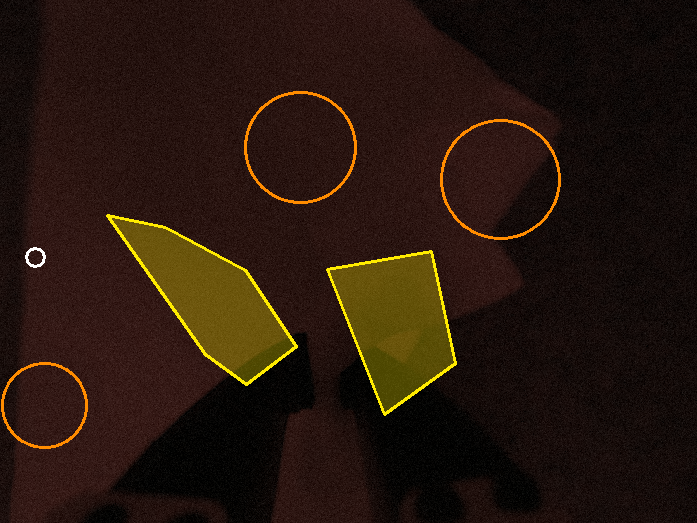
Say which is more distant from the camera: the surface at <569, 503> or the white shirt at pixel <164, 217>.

the surface at <569, 503>

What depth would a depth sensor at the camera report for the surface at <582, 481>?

182 mm

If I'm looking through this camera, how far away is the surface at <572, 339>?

166 mm

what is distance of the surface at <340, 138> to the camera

141 mm

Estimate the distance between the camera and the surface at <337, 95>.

138 mm

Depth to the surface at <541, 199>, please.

152 mm

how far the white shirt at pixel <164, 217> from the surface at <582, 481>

175 mm

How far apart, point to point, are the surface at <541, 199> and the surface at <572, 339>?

49 mm

